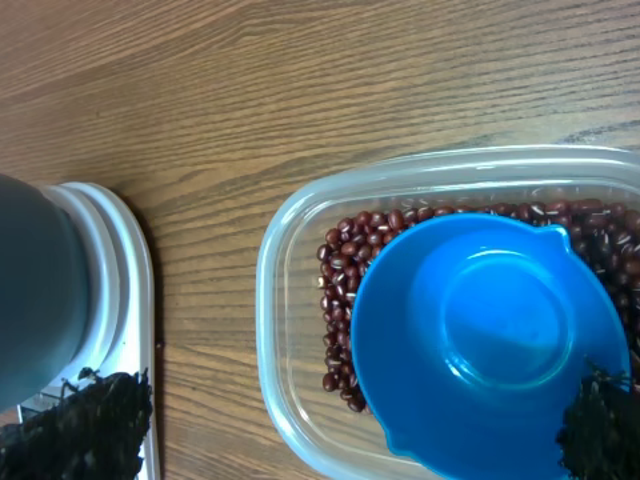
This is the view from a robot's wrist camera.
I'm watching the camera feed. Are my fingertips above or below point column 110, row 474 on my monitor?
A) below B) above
B)
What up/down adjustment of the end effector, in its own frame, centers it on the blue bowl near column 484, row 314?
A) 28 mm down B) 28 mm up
A)
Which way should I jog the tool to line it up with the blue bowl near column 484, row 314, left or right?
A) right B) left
A)
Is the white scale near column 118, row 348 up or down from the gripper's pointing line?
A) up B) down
B)
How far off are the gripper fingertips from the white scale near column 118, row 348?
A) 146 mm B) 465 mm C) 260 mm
C)
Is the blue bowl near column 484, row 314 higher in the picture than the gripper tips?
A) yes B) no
A)
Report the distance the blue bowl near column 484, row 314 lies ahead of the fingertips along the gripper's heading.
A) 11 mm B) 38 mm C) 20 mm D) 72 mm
D)
